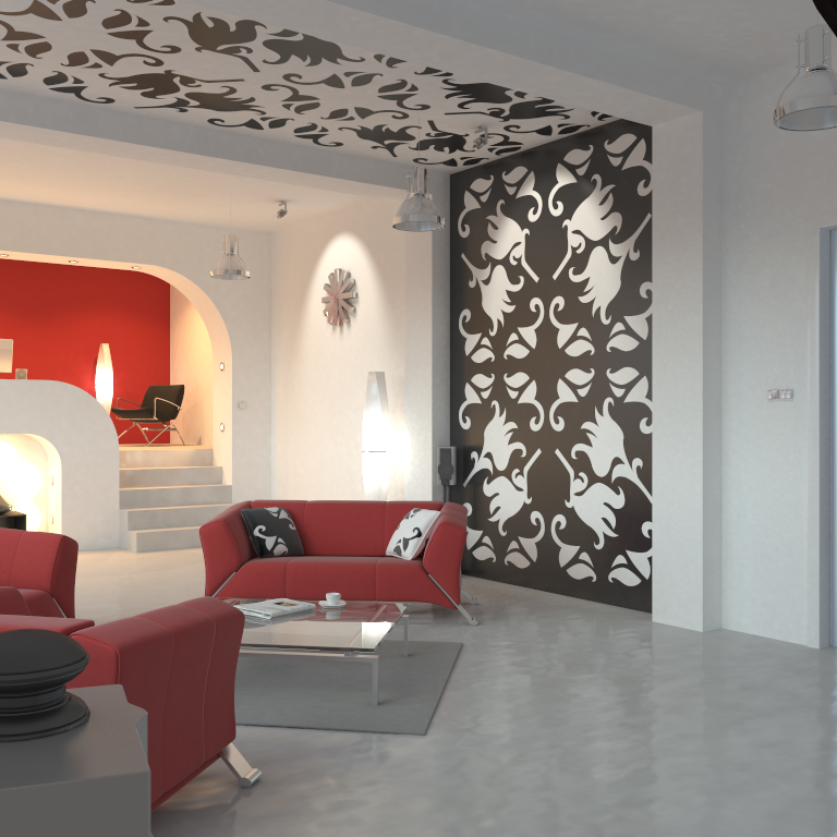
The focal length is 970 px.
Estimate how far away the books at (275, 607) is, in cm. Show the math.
Opposite edges: (243, 613), (312, 603)
True size ≈ 38.7 cm
Size in the image = √((312 − 243)² + (613 − 603)²) = 70 px
Distance from the camera = focal length × true size / size in the image = 970 × 38.7 / 70 = 536.3 cm
